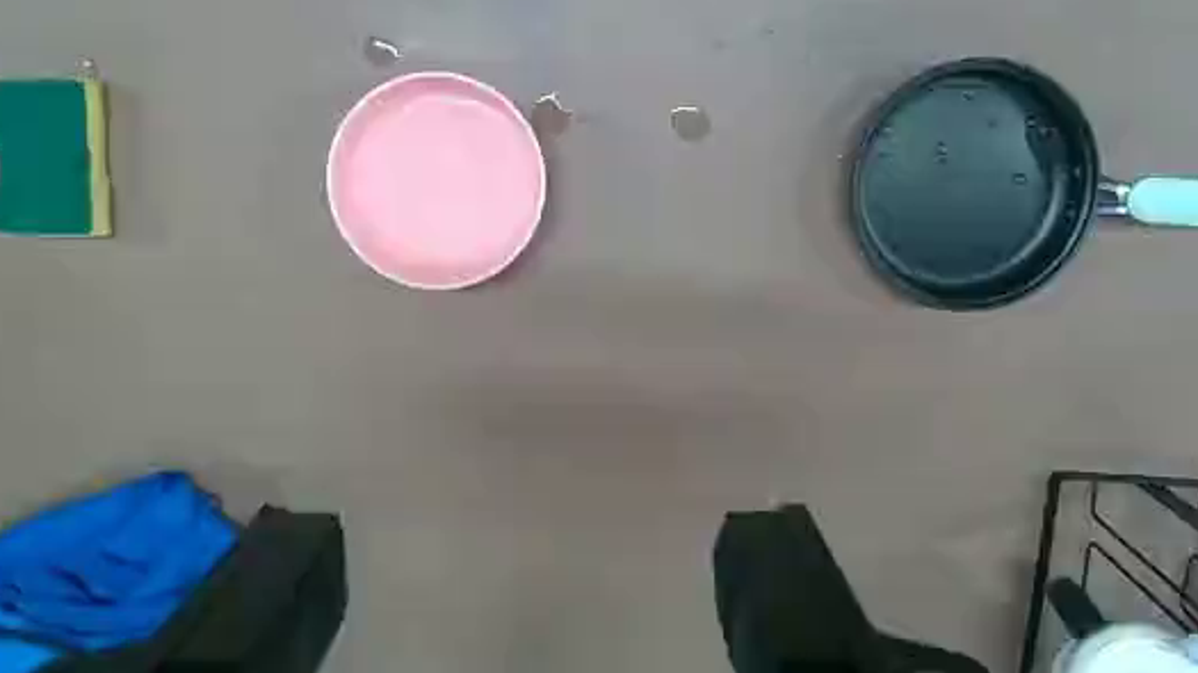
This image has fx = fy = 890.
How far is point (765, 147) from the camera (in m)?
0.593
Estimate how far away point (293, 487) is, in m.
0.630
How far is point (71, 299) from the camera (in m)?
0.610
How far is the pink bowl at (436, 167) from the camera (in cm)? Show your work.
Actual size ≈ 13.3 cm
Opposite edges: (327, 181), (544, 181)
Size in pixels = 544 − 327 = 217 px
Depth = focal length × actual size ÷ size in pixels = 890 × 13.3 ÷ 217 = 54.5 cm
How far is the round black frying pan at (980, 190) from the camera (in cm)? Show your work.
Actual size ≈ 14.2 cm
Opposite edges: (993, 60), (1065, 262)
Size in pixels = √((1065 − 993)² + (262 − 60)²) = 214 px
Depth = focal length × actual size ÷ size in pixels = 890 × 14.2 ÷ 214 = 59.1 cm
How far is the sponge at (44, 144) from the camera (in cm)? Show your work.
Actual size ≈ 10.1 cm
Opposite edges: (40, 79), (50, 234)
Size in pixels = √((50 − 40)² + (234 − 79)²) = 155 px
Depth = focal length × actual size ÷ size in pixels = 890 × 10.1 ÷ 155 = 58.0 cm
